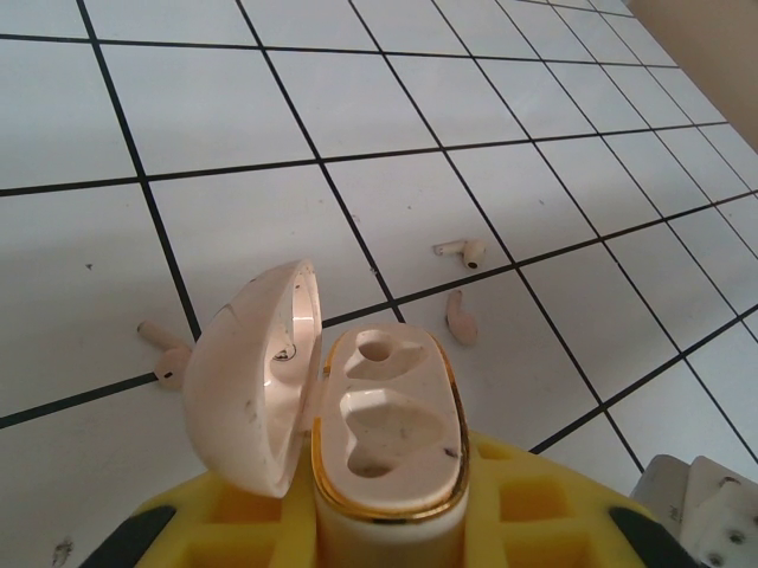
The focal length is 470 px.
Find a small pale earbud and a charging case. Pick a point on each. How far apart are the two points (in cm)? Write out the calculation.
Small pale earbud: pixel (471, 249), depth ~ 29.2 cm
Charging case: pixel (383, 411), depth ~ 7.6 cm
Difference across the image ~ 7.3 cm
Depth difference = 29.2 - 7.6 = 21.6 cm
Total distance = sqrt(difference across the image**2 + depth difference**2) = sqrt(7.3**2 + 21.6**2) = 22.8 cm
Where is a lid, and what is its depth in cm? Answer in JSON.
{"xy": [251, 375], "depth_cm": 5.8}
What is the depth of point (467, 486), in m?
0.061
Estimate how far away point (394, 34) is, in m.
0.387
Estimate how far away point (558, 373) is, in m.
0.274
